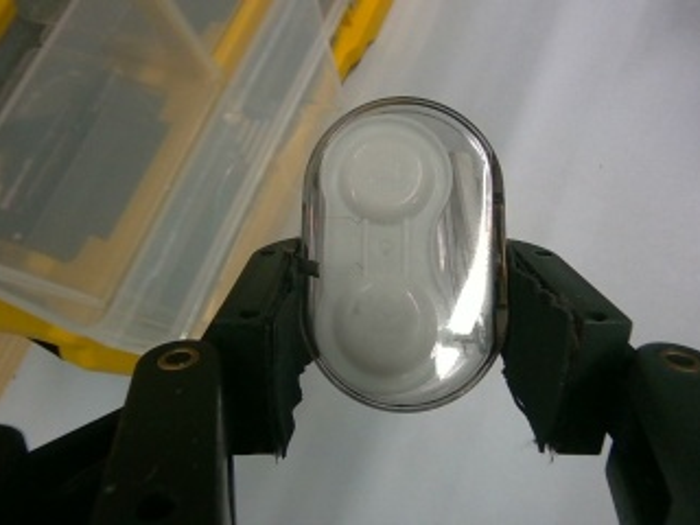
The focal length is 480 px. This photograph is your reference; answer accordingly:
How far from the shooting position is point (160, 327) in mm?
235

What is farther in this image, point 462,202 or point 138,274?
point 138,274

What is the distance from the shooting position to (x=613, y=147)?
0.967 ft

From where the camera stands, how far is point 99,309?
0.20 metres

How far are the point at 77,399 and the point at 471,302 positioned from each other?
12.71 inches

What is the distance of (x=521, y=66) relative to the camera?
0.33 metres

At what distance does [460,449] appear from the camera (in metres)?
0.26

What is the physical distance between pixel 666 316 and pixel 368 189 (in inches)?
9.93

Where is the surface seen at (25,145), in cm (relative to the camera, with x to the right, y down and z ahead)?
(-10.0, -3.6, 14.7)

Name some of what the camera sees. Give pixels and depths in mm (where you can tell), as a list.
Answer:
- clear drawer (101, 176)
- small oval case (403, 252): 79 mm

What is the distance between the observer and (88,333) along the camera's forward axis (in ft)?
0.63

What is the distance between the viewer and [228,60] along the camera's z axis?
22.3 cm

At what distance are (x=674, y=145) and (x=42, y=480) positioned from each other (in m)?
0.34

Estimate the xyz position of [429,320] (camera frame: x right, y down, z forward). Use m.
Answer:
(0.013, 0.010, 0.078)

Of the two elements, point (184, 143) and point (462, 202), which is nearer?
point (462, 202)

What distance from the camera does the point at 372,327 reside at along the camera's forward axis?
0.08 meters

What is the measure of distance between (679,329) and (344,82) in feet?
0.88

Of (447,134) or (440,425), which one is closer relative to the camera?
(447,134)
